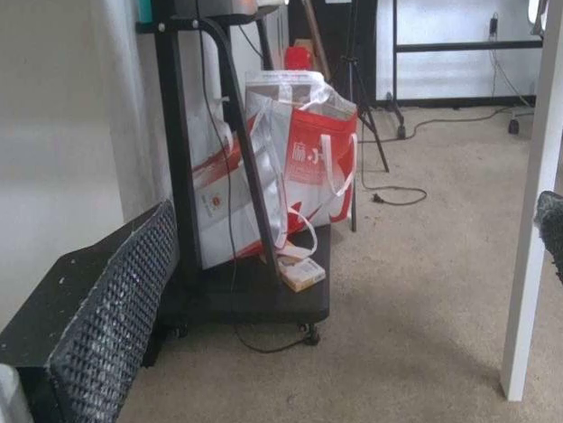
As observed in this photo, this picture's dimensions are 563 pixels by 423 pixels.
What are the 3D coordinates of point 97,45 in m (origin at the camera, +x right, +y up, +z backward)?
(-0.336, 0.228, -0.831)

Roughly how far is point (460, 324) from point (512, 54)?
1987 millimetres

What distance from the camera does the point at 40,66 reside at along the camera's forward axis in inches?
33.52

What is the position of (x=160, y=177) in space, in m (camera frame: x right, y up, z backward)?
(-0.287, 0.060, -1.075)

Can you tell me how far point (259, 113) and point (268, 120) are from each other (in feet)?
0.090

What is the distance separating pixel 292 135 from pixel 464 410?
2.105 ft

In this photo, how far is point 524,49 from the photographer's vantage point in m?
2.530

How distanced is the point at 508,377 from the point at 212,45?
0.895 meters

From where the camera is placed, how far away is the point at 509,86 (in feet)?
8.575

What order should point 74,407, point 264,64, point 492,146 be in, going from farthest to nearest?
point 492,146 > point 264,64 > point 74,407

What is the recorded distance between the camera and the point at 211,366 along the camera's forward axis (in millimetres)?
1017

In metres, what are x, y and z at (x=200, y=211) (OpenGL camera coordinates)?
(-0.189, 0.000, -1.061)

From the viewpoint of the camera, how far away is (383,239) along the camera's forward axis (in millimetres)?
1437

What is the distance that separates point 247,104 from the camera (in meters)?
1.229

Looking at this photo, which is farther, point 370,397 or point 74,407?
point 370,397

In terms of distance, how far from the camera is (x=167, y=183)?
110.3 cm

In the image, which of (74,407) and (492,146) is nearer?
(74,407)

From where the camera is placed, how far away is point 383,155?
1970mm

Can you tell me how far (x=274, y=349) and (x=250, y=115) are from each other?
0.474 m

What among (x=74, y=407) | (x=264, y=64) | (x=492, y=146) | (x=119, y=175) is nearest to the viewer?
(x=74, y=407)

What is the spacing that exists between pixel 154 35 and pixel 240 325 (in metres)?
0.549

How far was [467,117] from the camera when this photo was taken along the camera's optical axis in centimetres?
248.5
